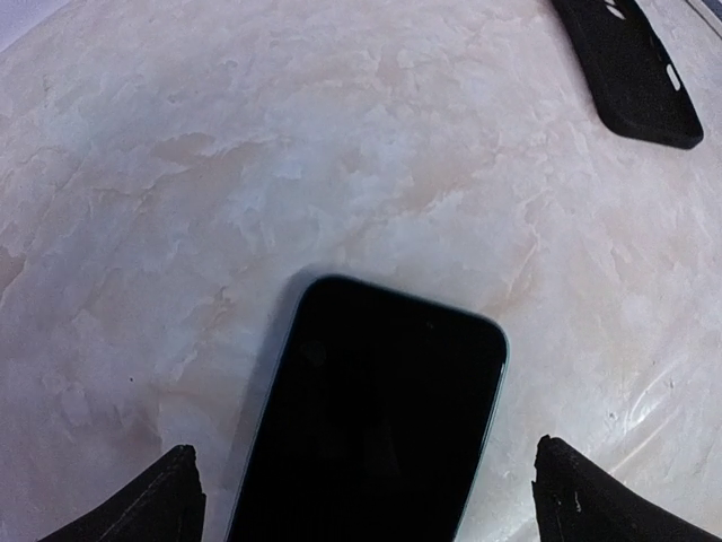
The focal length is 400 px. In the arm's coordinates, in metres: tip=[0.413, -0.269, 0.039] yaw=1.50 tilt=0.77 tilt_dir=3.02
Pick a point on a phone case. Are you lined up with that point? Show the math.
Phone case: pixel (643, 102)
Where the gripper would land, going straight down: (363, 455)
Offset right in the picture ≈ 0.159 m
Offset up in the picture ≈ 0.156 m
Picture right, in the arm's axes = (cos(yaw), sin(yaw)) = (cos(1.50), sin(1.50)) = (0.071, 0.997)
Picture up, in the arm's axes = (-sin(yaw), cos(yaw)) = (-0.997, 0.071)
Move = offset right · picture right + offset up · picture up = 0.159 · (0.071, 0.997) + 0.156 · (-0.997, 0.071) = (-0.144, 0.170) m
Target = tip + move = (0.413, -0.269) + (-0.144, 0.170) = (0.269, -0.099) m
Length of the move = √((-0.144)² + 0.170²) = 0.223 m
Lined up (within 0.02 m)? 0.223 ≥ 0.02, so no
